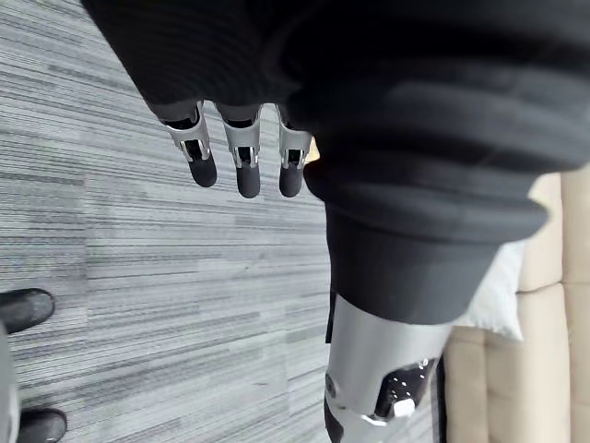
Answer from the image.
- Next: the spot at pixel (x=379, y=240) or the spot at pixel (x=50, y=358), which is closer to the camera?
- Of the spot at pixel (x=379, y=240) and the spot at pixel (x=50, y=358), the camera is closer to the spot at pixel (x=379, y=240).
- Distance of the spot at pixel (x=336, y=325) relative to the spot at pixel (x=386, y=302)? Report lengths in inches.
- The estimated distance from the spot at pixel (x=336, y=325) to the spot at pixel (x=386, y=302) is 0.9 inches.
- i need the depth for the spot at pixel (x=527, y=265)
Report lengths in inches.
- In camera coordinates, the spot at pixel (x=527, y=265) has a depth of 42.9 inches.
